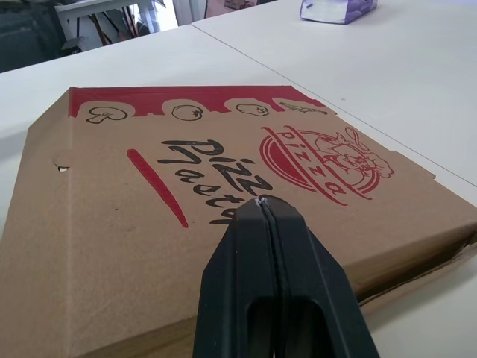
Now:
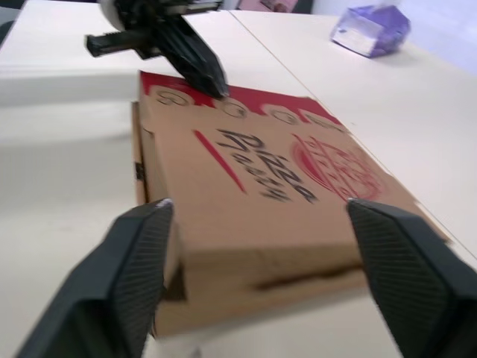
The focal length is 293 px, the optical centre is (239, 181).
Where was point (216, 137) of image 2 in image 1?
[158, 153]
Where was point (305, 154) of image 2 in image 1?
[279, 149]
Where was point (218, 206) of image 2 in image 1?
[144, 256]
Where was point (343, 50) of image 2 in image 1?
[315, 25]
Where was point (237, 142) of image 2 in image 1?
[186, 153]
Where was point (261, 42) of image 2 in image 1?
[226, 38]
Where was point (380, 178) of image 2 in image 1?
[380, 158]
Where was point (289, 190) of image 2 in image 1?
hidden
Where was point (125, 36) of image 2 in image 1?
moved
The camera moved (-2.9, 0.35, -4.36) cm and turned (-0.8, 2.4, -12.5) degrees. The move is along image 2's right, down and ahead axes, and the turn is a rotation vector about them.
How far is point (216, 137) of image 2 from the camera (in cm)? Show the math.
In image 1: (158, 153)
Lens distortion: small
Without the rotation = (158, 153) rotated by (0.8, -2.4, 12.5) degrees = (153, 130)
Shift in x = 153 − 216 = -63 px
Pixels from centre = 153 − 239 = -86 px
Depth = (focal length × move right − pixels from centre × move ahead) / shift = (293 × (-2.9) − (-86) × (-4.36)) / (-63) = (-849.7 − 374.96) / (-63) = -1224.66 / (-63) = 19.4 cm
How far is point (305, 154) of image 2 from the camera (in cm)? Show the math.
In image 1: (279, 149)
Lens distortion: small
Without the rotation = (279, 149) rotated by (0.8, -2.4, 12.5) degrees = (273, 153)
Shift in x = 273 − 305 = -32 px
Pixels from centre = 273 − 239 = 34 px
Depth = (focal length × move right − pixels from centre × move ahead) / shift = (293 × (-2.9) − 34 × (-4.36)) / (-32) = (-849.7 − (-148.24)) / (-32) = -701.46 / (-32) = 21.9 cm
